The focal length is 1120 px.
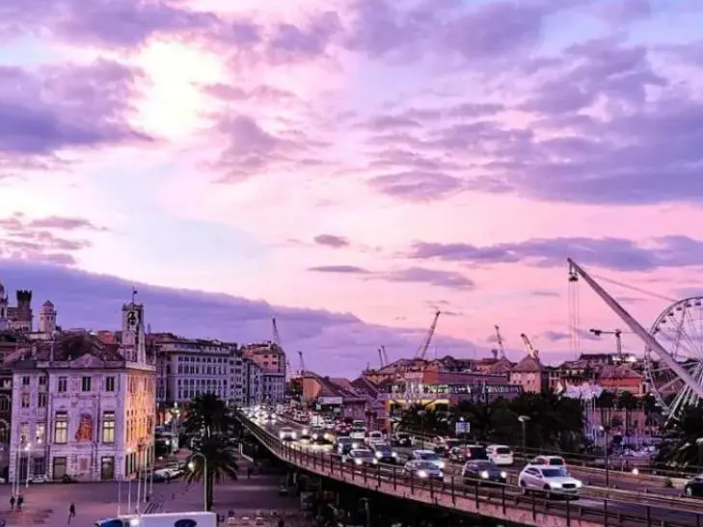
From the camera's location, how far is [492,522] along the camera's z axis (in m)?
52.0

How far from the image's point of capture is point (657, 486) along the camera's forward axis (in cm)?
6317

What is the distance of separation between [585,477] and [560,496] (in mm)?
18515

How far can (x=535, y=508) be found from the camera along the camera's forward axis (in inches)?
1831

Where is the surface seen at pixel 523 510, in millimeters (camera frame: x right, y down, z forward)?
(7344, 10503, 47934)

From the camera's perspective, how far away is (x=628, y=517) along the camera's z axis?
40.6 metres

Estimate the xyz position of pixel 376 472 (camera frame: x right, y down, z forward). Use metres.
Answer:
(1.58, 12.71, 68.71)

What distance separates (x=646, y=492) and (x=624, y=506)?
247 centimetres

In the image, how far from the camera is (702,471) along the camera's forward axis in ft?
223

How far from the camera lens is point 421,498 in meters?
58.2

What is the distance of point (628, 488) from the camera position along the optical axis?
5959 cm

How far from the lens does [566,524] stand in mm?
44317

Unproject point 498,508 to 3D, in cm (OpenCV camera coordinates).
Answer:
(653, 1085, 4995)

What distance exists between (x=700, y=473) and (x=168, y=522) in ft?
112

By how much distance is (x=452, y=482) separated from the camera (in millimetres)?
57546
